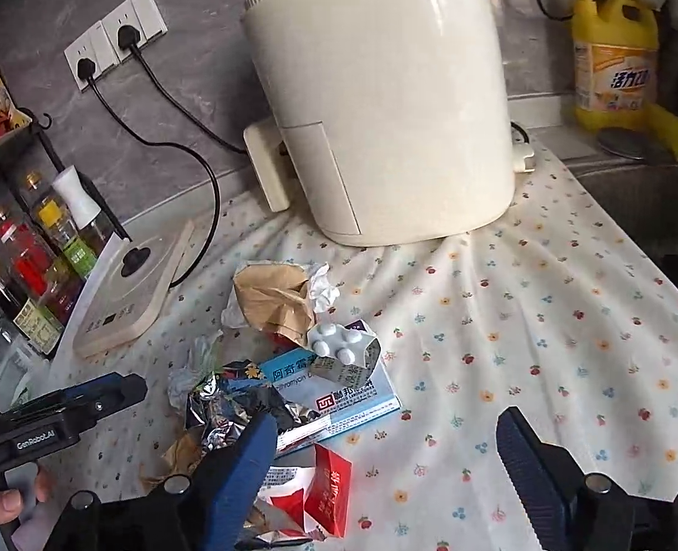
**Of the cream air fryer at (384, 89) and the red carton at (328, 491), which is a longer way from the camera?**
cream air fryer

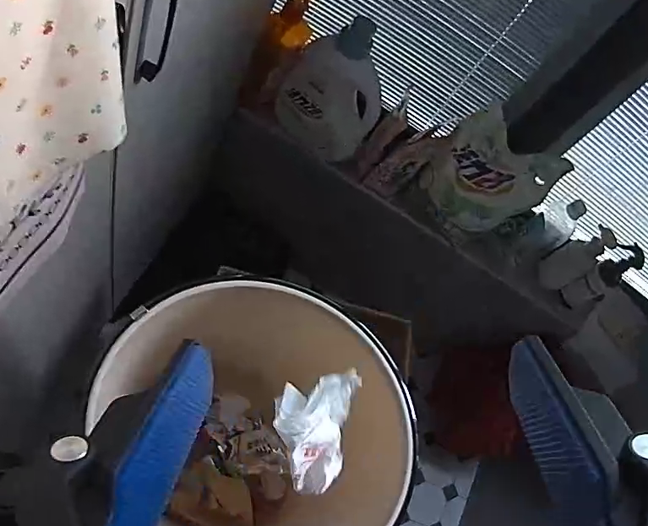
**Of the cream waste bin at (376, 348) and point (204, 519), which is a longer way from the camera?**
point (204, 519)

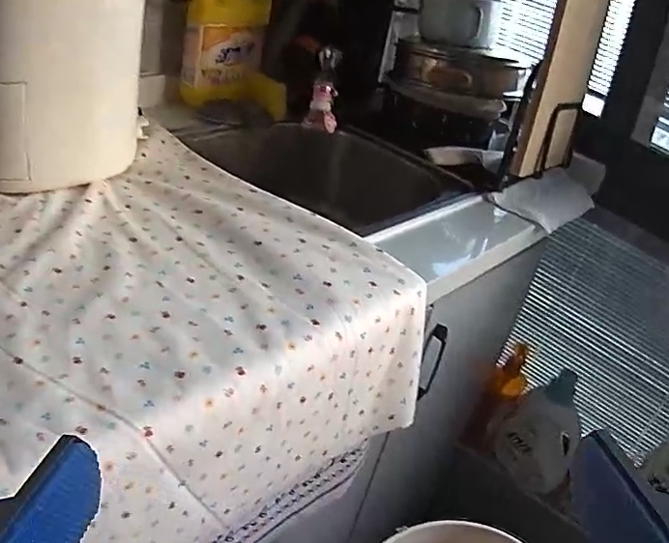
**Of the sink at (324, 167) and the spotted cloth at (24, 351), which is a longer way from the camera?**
sink

